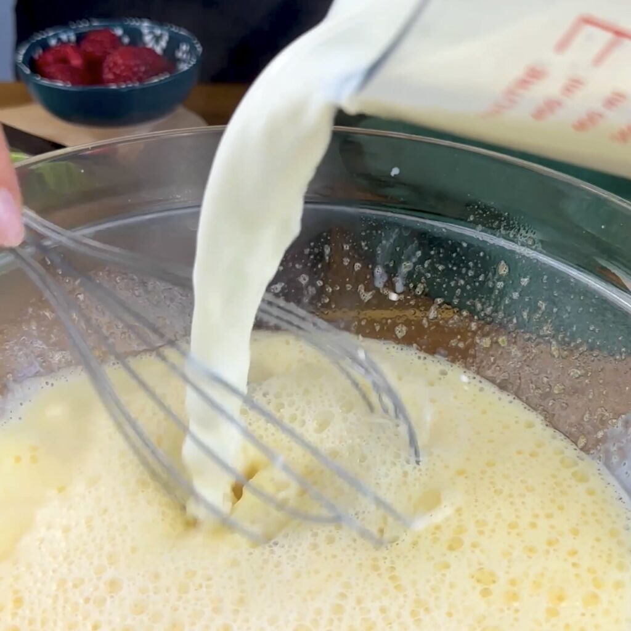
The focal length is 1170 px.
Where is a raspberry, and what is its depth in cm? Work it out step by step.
Pixel: (133, 65)
Edges: (103, 68), (168, 61)
Size in the image = √((168 − 103)² + (68 − 61)²) = 65 px
Actual size ≈ 3.2 cm
Distance from the camera = focal length × actual size ÷ size in the image = 1170 × 3.2 ÷ 65 = 57.6 cm
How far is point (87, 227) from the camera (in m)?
0.456
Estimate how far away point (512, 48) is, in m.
0.287
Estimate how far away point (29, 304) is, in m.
0.451
